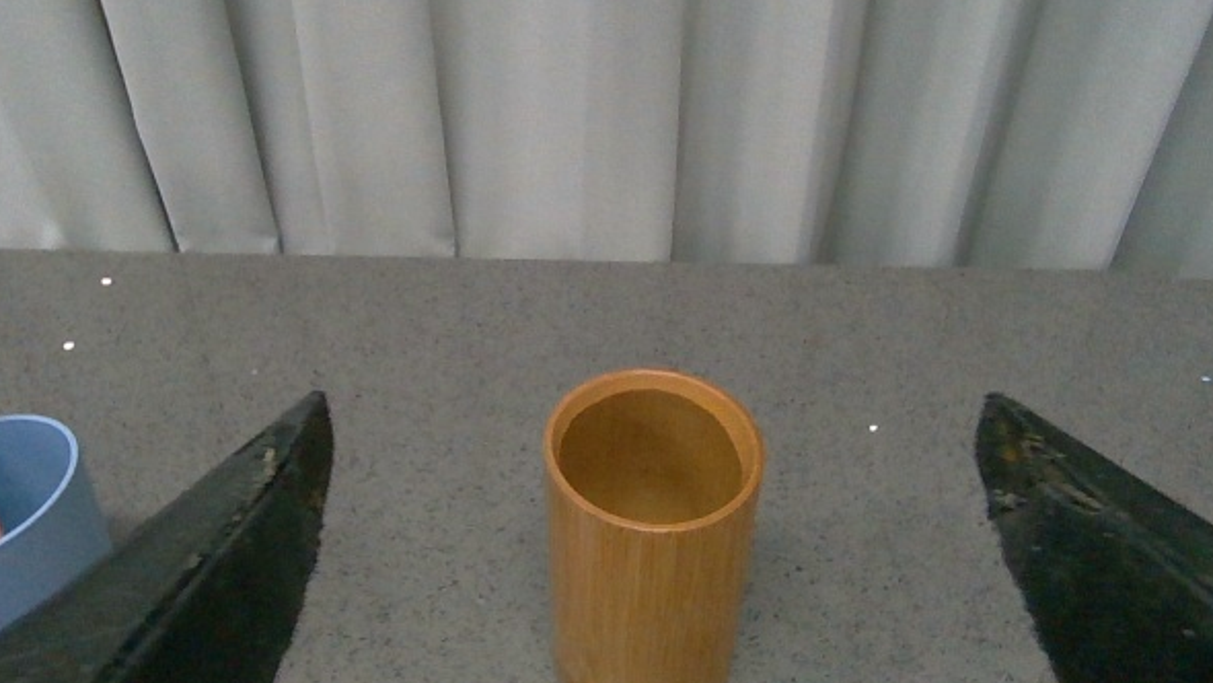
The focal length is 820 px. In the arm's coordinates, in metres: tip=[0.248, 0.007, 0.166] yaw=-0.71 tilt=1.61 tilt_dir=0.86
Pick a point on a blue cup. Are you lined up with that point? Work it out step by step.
Blue cup: at (27, 566)
Where the gripper would land if lowered vertically: below the picture
Offset right in the picture ≈ -0.220 m
Offset up in the picture ≈ 0.135 m
Picture right, in the arm's axes = (cos(yaw), sin(yaw)) = (cos(-0.71), sin(-0.71)) = (0.758, -0.652)
Picture up, in the arm's axes = (-sin(yaw), cos(yaw)) = (0.652, 0.758)
Move = offset right · picture right + offset up · picture up = -0.220 · (0.758, -0.652) + 0.135 · (0.652, 0.758) = (-0.079, 0.246) m
Target = tip + move = (0.248, 0.007) + (-0.079, 0.246) = (0.169, 0.253) m
Distance to move = √((-0.079)² + 0.246²) = 0.258 m
Lined up (within 0.02 m)? 0.258 ≥ 0.02, so no
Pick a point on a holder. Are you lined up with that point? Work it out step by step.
Holder: at (652, 558)
Where the gripper would land if lowered vertically: below the picture
Offset right in the picture ≈ 0.016 m
Offset up in the picture ≈ 0.119 m
Picture right, in the arm's axes = (cos(yaw), sin(yaw)) = (cos(-0.71), sin(-0.71)) = (0.758, -0.652)
Picture up, in the arm's axes = (-sin(yaw), cos(yaw)) = (0.652, 0.758)
Move = offset right · picture right + offset up · picture up = 0.016 · (0.758, -0.652) + 0.119 · (0.652, 0.758) = (0.090, 0.080) m
Target = tip + move = (0.248, 0.007) + (0.090, 0.080) = (0.338, 0.087) m
Distance to move = √(0.090² + 0.080²) = 0.120 m
Lined up (within 0.02 m)? 0.120 ≥ 0.02, so no
